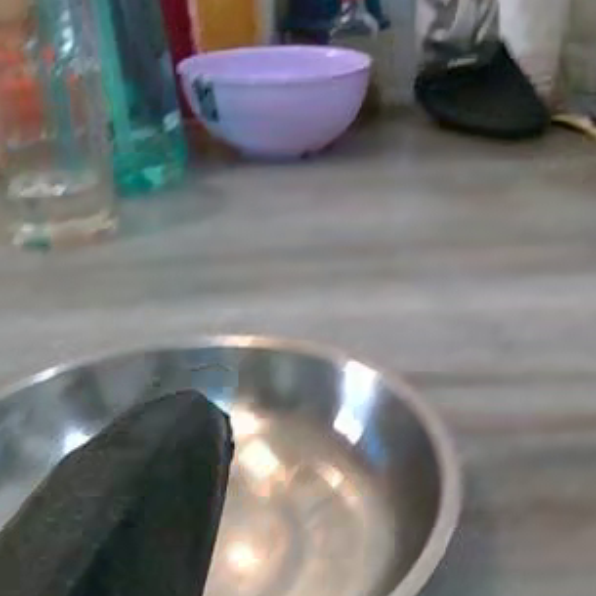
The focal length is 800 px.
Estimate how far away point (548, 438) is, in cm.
27.7
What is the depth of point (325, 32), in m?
0.65
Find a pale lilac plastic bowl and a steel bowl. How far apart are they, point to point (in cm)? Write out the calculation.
Pale lilac plastic bowl: at (292, 108), depth ≈ 54.8 cm
Steel bowl: at (340, 514), depth ≈ 23.1 cm
Difference across the image ≈ 23.7 cm
Depth difference = 54.8 - 23.1 = 31.7 cm
Straight-line distance = √(difference across the image² + depth difference²) = √(23.7² + 31.7²) = 39.6 cm
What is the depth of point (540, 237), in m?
0.45
